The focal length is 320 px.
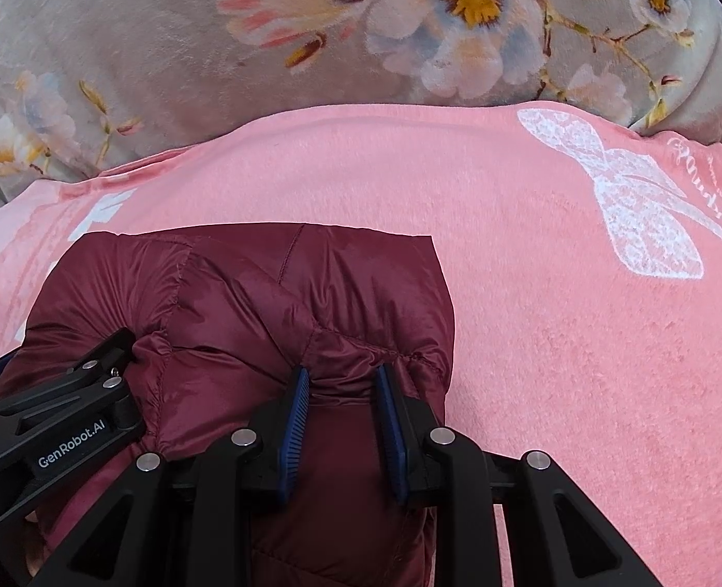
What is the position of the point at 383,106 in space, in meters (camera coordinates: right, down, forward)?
(0.028, -0.218, 0.330)

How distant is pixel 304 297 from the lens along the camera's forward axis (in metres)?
0.122

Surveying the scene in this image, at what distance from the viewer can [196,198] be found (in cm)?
25.7

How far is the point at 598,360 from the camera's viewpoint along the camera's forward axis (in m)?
0.125

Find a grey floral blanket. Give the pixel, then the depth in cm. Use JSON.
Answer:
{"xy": [291, 54], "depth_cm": 26.8}

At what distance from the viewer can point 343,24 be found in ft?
0.797

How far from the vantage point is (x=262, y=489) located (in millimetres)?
59

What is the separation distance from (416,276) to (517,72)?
0.354 metres

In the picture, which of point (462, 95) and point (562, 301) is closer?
point (562, 301)

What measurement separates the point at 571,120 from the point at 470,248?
296mm

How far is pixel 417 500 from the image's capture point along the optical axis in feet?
0.205

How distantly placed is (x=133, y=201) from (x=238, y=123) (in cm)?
16.2

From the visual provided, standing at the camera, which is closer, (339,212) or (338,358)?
(338,358)

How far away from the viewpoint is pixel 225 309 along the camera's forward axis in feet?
0.364

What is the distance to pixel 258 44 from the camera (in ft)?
0.818

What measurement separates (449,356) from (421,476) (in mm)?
60

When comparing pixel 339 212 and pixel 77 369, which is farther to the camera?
pixel 339 212

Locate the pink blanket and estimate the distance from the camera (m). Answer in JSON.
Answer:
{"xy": [524, 313], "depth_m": 0.150}

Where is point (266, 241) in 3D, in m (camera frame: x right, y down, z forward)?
(-0.040, -0.022, 0.133)
